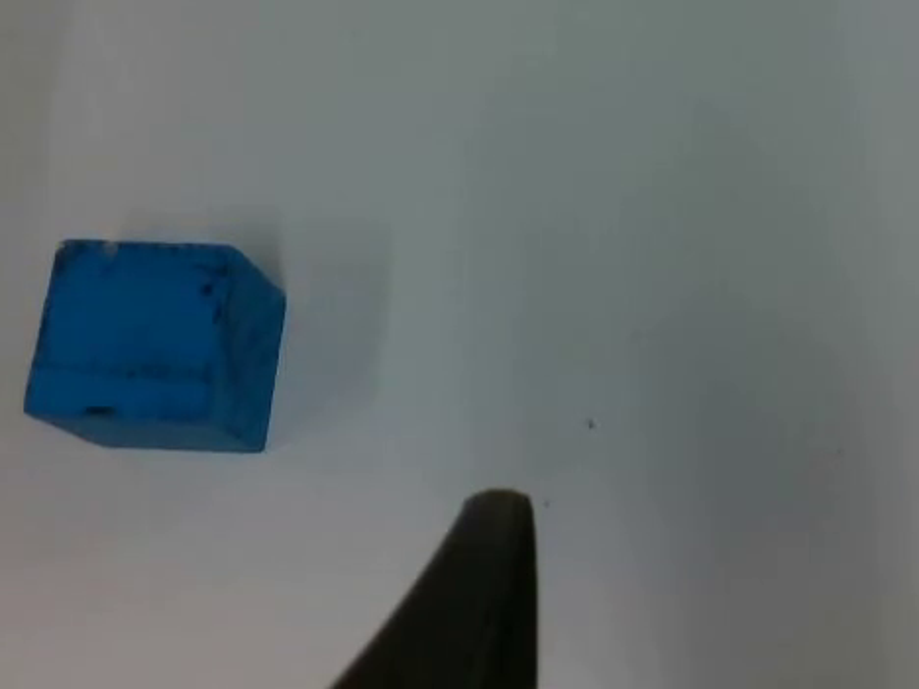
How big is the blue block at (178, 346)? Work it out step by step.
Actual span ≈ 6.8 cm
Opposite edges: (40, 328), (278, 360)
Apparent span = sqrt((278 - 40)^2 + (360 - 328)^2) = 240 px
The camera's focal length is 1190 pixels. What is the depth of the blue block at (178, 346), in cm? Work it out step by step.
Depth = focal length * actual span / apparent span = 1190 * 6.8 / 240 = 33.7 cm
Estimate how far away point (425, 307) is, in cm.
37.7
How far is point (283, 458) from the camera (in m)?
0.362
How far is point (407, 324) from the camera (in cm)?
37.5
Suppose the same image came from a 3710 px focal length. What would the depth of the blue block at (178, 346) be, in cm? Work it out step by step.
Depth = focal length * actual span / apparent span = 3710 * 6.8 / 240 = 105.1 cm
